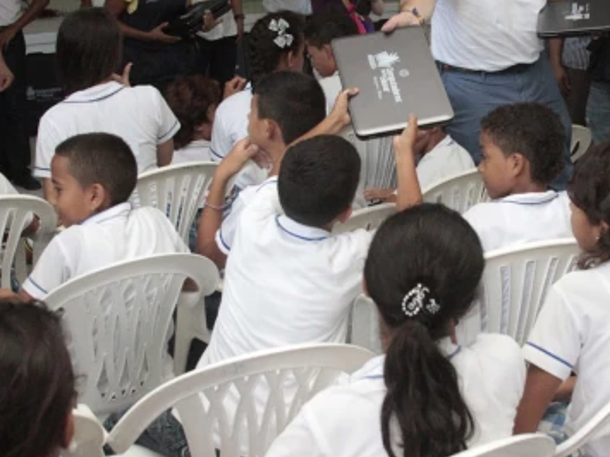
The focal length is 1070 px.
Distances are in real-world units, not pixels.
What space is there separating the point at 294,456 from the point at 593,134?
326cm

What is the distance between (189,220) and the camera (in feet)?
10.9

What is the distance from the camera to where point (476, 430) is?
5.22ft

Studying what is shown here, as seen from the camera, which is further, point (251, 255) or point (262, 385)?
point (251, 255)

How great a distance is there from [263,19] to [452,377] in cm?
265

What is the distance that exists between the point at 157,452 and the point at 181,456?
9 centimetres

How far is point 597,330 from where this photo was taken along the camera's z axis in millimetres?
1851

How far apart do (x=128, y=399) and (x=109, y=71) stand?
1493 mm

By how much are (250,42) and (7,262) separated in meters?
1.32

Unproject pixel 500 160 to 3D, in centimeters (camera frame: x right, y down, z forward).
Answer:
(47, -16, 253)

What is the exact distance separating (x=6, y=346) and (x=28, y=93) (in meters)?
6.05

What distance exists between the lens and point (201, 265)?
238 cm

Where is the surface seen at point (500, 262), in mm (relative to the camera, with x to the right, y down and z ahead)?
(417, 71, 2243)

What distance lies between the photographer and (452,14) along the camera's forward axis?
329 cm

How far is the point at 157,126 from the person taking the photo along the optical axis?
3601 millimetres

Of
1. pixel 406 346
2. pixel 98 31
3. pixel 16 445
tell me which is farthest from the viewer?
pixel 98 31

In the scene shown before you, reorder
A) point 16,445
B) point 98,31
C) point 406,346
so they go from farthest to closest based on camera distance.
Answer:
1. point 98,31
2. point 406,346
3. point 16,445

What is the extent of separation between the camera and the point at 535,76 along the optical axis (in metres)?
3.35

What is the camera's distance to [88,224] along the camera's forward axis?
8.21 ft

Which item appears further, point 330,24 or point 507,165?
point 330,24

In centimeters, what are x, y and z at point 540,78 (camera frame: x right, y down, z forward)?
(75, -48, 336)

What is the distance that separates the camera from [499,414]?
1.68 metres

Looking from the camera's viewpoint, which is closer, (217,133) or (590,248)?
(590,248)
